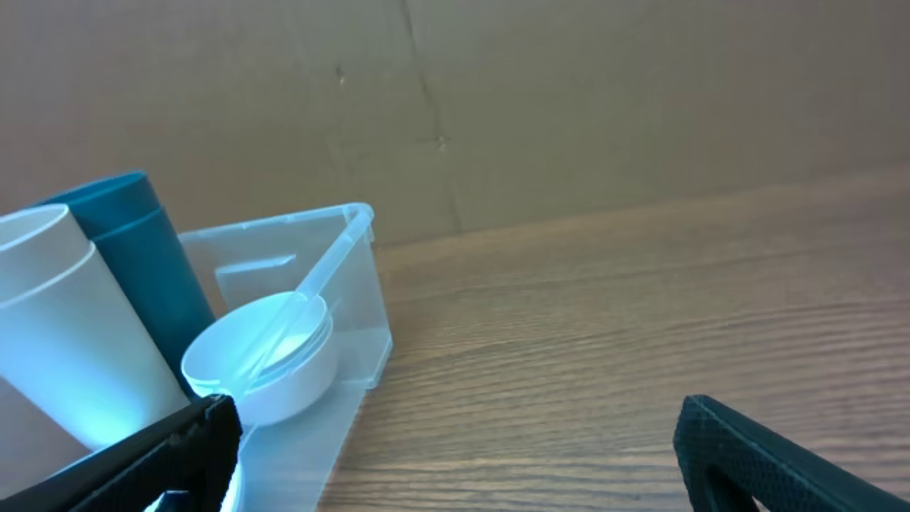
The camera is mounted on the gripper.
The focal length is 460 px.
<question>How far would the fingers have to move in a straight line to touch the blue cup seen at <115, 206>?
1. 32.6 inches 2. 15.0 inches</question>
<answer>2</answer>
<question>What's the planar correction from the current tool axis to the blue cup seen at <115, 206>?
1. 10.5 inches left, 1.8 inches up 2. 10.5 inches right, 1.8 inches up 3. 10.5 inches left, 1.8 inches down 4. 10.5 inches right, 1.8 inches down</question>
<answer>3</answer>
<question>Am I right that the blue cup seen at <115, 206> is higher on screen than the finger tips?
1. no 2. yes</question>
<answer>2</answer>
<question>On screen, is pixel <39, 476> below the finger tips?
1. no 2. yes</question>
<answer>2</answer>
